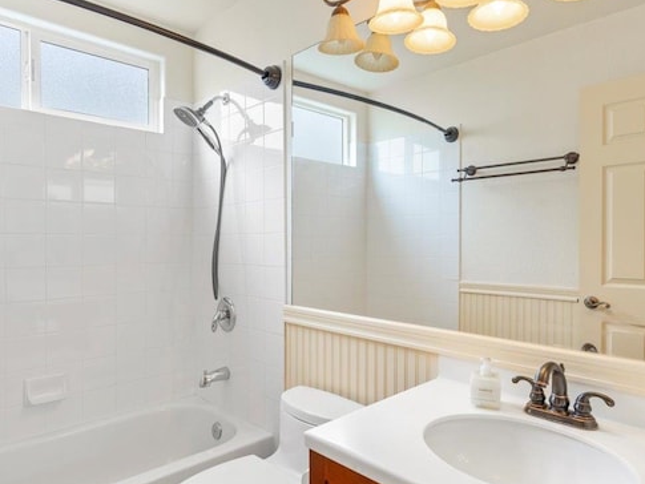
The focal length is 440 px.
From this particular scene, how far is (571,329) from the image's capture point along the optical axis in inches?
43.6

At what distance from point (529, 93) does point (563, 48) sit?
0.42 ft

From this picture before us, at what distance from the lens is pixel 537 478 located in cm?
96

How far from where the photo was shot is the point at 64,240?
215 cm

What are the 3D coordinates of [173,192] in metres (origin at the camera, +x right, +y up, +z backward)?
(-0.85, 0.28, -2.53)

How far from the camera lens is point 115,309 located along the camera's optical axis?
232cm

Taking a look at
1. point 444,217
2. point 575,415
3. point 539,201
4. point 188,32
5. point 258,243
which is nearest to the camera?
point 575,415

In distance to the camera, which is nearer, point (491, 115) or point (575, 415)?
point (575, 415)

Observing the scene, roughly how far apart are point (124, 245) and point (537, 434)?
2098 mm

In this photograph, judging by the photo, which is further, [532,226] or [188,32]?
[188,32]

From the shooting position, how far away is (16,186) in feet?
6.63

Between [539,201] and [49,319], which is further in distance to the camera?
[49,319]

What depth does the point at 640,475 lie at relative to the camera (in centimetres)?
77

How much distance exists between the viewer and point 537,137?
120cm

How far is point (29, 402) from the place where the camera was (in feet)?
6.72

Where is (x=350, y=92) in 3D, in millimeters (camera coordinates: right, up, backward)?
(112, 594, -1755)

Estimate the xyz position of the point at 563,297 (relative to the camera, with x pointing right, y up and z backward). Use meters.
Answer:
(0.63, -0.14, -1.13)

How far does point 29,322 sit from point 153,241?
0.69 meters

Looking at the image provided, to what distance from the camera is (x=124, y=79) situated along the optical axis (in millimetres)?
2464

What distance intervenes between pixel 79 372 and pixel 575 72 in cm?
241

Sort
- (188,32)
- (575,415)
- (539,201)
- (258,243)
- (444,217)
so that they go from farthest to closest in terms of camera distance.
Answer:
(188,32), (258,243), (444,217), (539,201), (575,415)

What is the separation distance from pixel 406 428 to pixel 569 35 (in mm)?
1056

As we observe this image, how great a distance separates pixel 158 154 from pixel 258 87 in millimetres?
758
